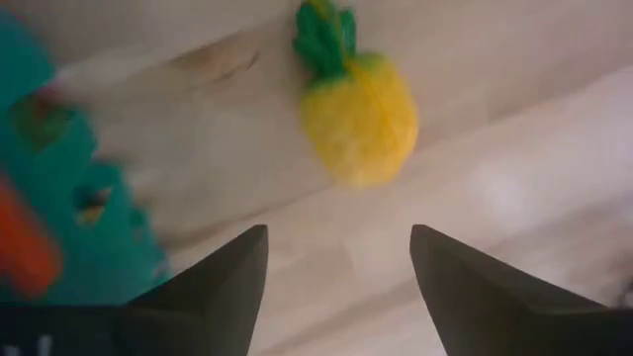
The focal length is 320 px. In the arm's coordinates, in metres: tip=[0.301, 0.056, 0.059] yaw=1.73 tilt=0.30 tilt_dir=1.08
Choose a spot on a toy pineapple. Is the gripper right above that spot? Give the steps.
Toy pineapple: at (359, 120)
Where the gripper would land: (301, 146)
Error right in the image ≈ 0.015 m
Error up in the image ≈ 0.029 m
Image right, in the arm's axes = (cos(yaw), sin(yaw)) = (cos(1.73), sin(1.73)) = (-0.159, 0.987)
Image up, in the arm's axes = (-sin(yaw), cos(yaw)) = (-0.987, -0.159)
Move = error right × image right + error up × image up = 0.015 × (-0.159, 0.987) + 0.029 × (-0.987, -0.159) = (-0.031, 0.010) m
New position = tip + move = (0.301, 0.056) + (-0.031, 0.010) = (0.270, 0.066) m
Distance to move = √((-0.031)² + 0.010²) = 0.033 m
Lined up (within 0.02 m)? 0.033 ≥ 0.02, so no
